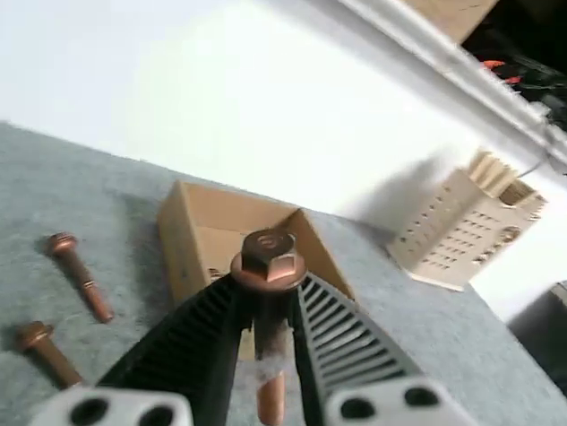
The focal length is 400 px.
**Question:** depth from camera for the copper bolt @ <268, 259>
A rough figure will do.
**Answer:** 109 mm.

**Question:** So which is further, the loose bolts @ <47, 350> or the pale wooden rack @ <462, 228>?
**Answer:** The pale wooden rack.

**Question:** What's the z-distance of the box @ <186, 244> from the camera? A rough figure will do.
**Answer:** 325 mm.

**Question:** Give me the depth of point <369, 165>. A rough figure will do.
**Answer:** 559 mm.

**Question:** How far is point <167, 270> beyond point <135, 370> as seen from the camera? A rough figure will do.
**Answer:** 262 mm.

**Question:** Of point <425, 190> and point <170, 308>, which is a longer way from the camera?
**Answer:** Point <425, 190>.

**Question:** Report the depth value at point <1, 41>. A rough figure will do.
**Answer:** 338 mm.

